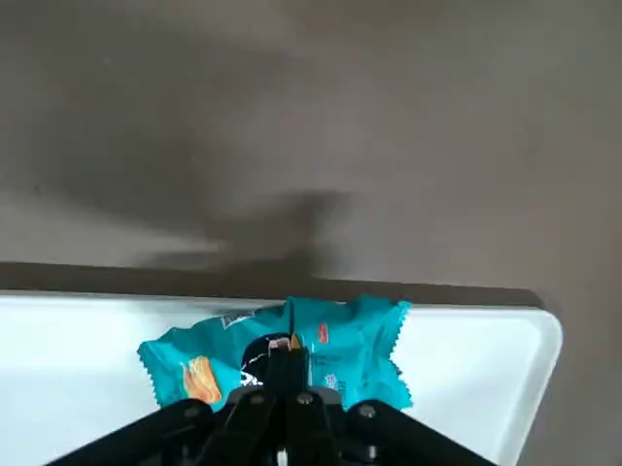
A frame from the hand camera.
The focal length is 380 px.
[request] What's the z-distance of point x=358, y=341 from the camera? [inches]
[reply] About 6.1 in.
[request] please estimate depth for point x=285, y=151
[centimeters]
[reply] It's roughly 18.3 cm from the lens.
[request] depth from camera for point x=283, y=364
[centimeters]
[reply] 13.3 cm.
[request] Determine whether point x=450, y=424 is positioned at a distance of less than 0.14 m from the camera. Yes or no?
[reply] no
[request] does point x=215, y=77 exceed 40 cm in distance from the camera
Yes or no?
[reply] no
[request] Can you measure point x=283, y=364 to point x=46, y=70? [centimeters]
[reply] That's roughly 14.5 cm.
